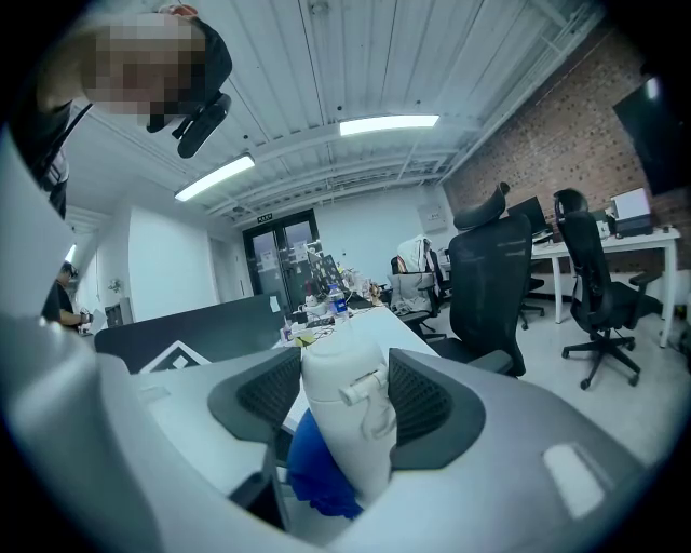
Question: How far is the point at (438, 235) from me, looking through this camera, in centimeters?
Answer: approximately 323.5 cm

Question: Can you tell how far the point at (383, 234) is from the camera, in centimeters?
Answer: approximately 342.4 cm

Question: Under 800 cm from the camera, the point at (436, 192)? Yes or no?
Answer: yes

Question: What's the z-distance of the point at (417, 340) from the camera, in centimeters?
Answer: approximately 46.6 cm

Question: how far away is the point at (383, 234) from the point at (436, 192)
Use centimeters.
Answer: approximately 165.6 cm

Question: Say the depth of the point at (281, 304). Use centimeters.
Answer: approximately 85.3 cm

